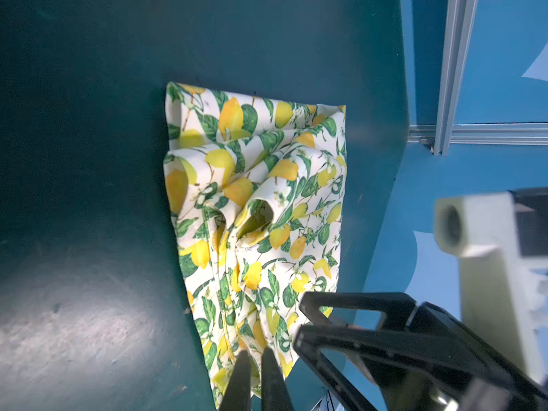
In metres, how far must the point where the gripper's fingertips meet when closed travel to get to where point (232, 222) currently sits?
0.064

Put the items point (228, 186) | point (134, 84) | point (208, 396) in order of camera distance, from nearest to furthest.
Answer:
point (134, 84)
point (228, 186)
point (208, 396)

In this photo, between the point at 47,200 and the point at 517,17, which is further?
the point at 517,17

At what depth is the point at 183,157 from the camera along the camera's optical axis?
0.360 ft

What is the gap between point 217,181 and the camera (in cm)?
12.4

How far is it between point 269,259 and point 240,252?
0.106 ft

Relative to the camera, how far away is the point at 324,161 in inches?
6.82

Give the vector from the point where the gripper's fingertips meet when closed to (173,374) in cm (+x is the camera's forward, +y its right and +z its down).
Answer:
(5.9, -6.3, 5.4)

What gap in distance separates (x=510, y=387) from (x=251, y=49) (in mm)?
218

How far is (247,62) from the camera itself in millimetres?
158

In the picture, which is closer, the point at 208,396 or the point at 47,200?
the point at 47,200

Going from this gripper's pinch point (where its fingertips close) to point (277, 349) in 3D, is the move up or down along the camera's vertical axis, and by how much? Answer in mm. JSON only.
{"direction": "down", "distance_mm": 56}

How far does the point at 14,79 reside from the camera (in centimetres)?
7.4

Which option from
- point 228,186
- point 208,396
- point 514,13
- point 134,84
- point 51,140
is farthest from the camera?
point 514,13

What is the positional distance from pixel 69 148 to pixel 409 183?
2.508 feet

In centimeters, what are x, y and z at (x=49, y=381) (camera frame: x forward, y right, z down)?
(9.1, -10.2, 7.4)

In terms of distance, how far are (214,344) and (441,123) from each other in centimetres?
63.0

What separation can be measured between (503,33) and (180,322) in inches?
23.57

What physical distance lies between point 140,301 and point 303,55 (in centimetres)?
21.6

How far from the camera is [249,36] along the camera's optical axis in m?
0.156

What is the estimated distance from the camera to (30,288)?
8.3 centimetres

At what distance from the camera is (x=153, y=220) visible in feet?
0.397

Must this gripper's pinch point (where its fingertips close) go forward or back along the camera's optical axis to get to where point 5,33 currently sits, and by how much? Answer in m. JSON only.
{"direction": "back", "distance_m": 0.018}

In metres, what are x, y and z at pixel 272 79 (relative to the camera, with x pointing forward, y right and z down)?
(0.182, -0.002, -0.089)

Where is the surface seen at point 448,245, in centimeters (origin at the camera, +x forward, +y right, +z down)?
(13.3, 9.5, 2.1)

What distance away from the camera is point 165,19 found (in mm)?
111
